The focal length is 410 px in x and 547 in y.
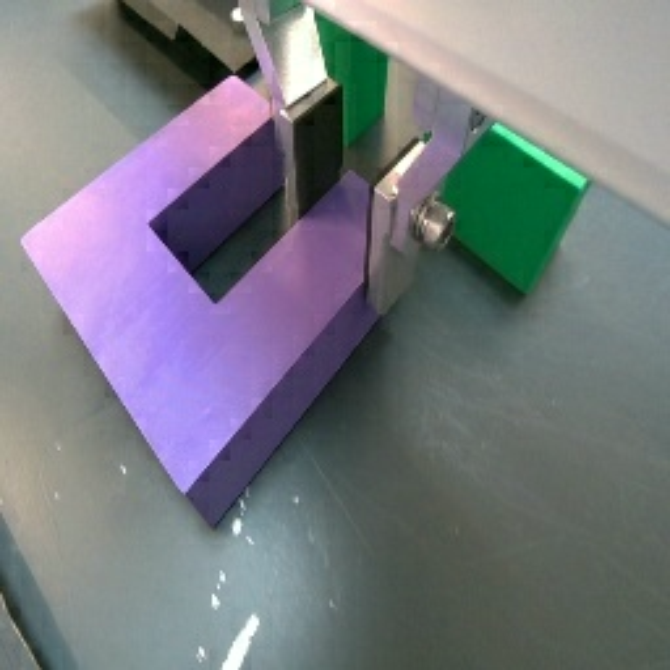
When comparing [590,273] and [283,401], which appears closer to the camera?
[283,401]

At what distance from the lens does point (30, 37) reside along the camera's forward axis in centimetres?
25.0

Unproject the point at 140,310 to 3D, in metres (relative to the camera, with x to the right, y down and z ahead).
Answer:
(-0.066, -0.006, 0.143)

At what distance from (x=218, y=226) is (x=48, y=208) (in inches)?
3.26

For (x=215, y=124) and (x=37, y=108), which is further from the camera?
(x=37, y=108)

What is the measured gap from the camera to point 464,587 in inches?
4.95

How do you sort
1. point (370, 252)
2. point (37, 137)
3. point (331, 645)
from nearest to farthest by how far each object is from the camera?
point (331, 645), point (370, 252), point (37, 137)

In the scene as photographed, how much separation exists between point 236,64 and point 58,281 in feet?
0.437

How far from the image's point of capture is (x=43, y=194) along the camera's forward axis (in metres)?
0.196

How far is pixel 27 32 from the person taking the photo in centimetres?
25.2

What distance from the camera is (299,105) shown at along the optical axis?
152 millimetres

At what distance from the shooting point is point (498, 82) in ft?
0.214

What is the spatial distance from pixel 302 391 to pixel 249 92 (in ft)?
0.372

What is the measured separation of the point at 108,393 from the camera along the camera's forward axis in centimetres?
15.4

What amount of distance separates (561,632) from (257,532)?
95mm

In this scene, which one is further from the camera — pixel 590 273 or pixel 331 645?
pixel 590 273

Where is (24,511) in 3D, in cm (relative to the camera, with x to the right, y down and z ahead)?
(-10.3, 4.5, 13.7)

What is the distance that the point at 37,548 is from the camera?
0.434 feet

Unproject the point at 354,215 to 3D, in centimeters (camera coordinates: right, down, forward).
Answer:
(1.1, -3.5, 16.1)

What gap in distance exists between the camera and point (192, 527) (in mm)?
134

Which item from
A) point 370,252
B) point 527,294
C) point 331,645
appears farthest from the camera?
point 527,294

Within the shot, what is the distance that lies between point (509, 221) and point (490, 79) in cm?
10.0

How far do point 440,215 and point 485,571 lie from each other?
8.4cm
